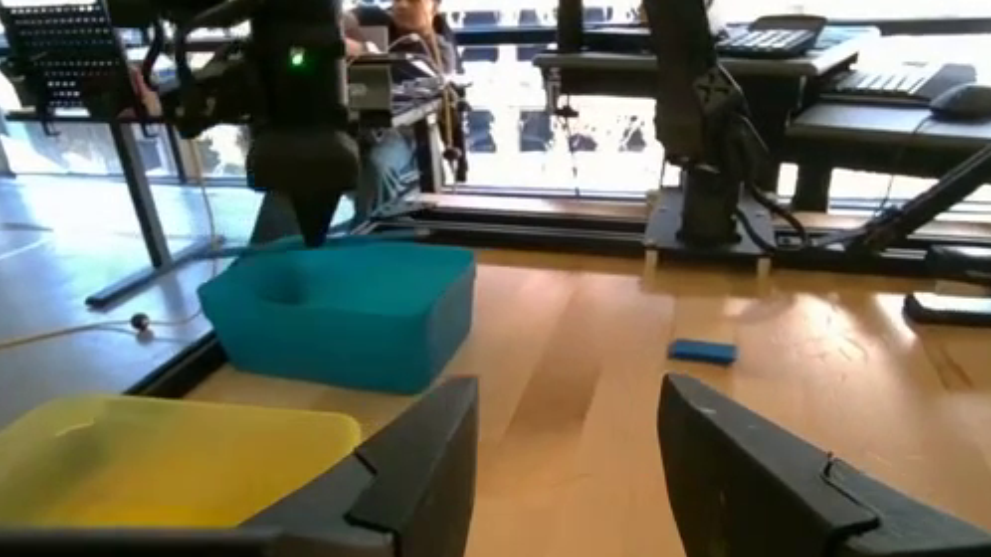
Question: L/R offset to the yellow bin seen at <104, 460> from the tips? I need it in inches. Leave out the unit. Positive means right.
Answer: -9.7

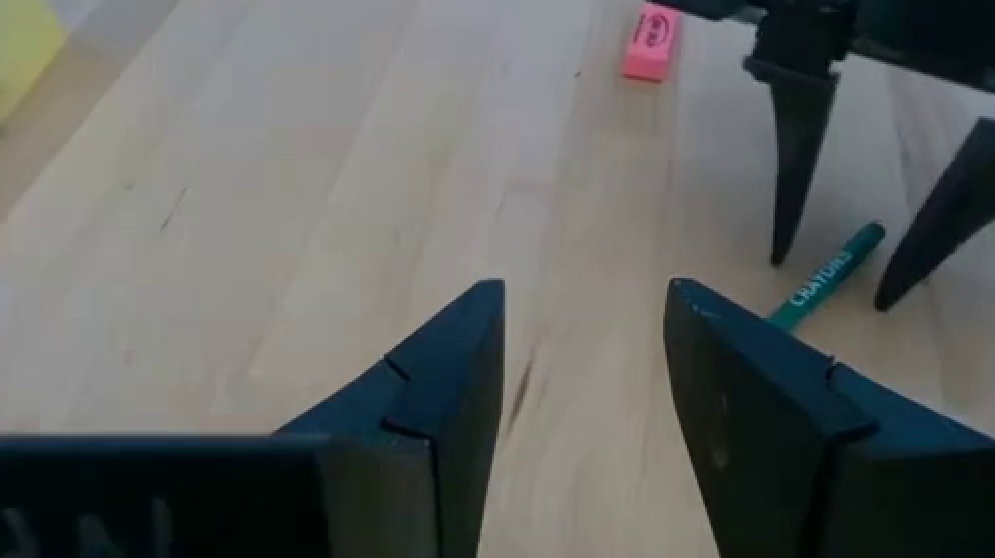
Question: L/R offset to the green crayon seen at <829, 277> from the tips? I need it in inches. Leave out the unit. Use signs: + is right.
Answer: 4.0

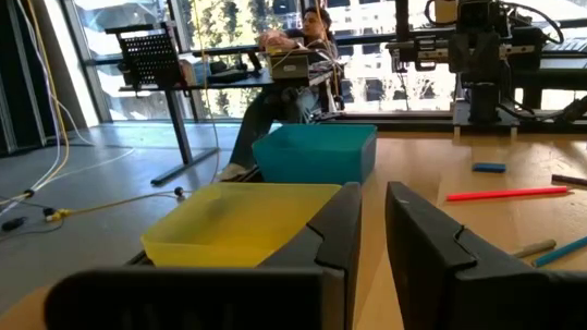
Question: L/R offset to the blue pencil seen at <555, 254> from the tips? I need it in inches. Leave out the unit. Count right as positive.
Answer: 8.3

